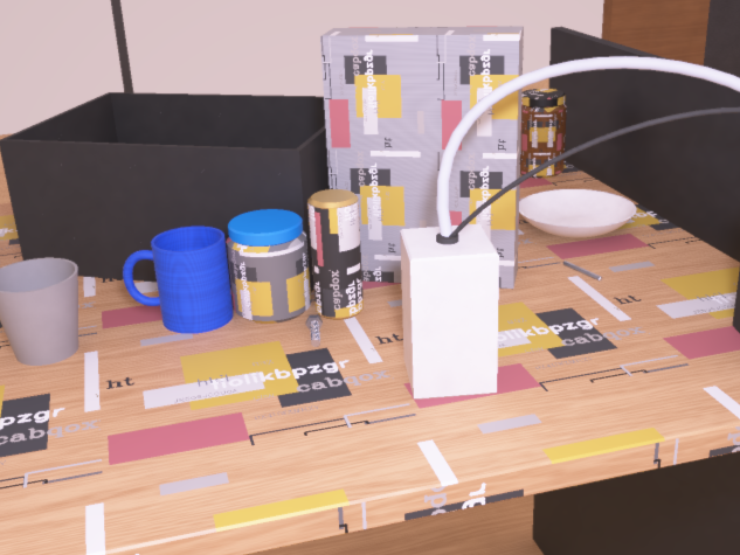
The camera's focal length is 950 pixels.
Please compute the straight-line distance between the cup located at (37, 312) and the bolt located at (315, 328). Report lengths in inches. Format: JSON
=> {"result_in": 10.8}
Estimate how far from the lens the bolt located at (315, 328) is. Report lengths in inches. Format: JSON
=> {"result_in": 38.8}
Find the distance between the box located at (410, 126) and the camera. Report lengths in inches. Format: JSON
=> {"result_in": 40.9}
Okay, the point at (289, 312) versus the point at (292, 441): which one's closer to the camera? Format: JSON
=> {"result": "point at (292, 441)"}
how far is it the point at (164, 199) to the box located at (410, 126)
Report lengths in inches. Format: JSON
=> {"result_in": 11.8}
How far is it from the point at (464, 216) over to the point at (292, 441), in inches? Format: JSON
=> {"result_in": 14.5}
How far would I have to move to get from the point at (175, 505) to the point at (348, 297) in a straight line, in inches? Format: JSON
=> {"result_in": 13.7}
